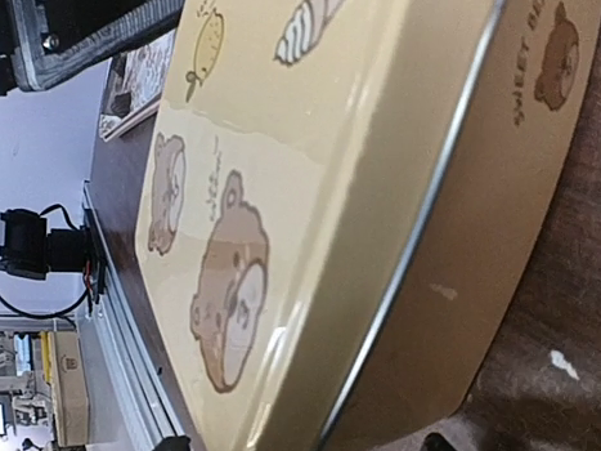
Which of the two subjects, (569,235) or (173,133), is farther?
(173,133)

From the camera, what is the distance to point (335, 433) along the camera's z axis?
0.08 metres

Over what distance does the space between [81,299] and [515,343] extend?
72.8cm

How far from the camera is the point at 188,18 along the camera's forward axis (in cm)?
12.6

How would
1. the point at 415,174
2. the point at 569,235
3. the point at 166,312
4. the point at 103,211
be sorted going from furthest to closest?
the point at 103,211 → the point at 166,312 → the point at 569,235 → the point at 415,174

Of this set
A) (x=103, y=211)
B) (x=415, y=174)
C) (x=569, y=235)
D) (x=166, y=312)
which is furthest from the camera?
(x=103, y=211)

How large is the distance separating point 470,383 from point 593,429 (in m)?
0.03

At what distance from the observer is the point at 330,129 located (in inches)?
2.42

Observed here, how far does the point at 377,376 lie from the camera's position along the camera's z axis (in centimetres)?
7.6

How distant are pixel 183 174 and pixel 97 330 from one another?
1.706ft

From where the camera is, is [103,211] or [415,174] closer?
[415,174]

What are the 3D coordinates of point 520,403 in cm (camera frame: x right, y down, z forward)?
(5.1, 4.1, 8.7)

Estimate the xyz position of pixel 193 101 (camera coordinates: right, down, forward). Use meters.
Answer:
(-0.029, -0.033, 0.112)

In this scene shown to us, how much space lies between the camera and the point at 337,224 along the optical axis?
0.199 feet

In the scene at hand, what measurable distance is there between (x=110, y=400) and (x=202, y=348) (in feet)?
1.62

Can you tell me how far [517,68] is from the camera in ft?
0.20

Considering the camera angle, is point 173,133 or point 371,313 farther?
point 173,133

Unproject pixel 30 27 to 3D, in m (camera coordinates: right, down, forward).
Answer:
(-0.110, -0.080, 0.142)

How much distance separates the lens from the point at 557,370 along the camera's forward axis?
8.0cm

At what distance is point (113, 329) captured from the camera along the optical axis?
45.7 cm

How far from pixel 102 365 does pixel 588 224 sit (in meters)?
0.58

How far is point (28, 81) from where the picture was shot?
0.15 metres

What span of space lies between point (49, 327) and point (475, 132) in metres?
0.90
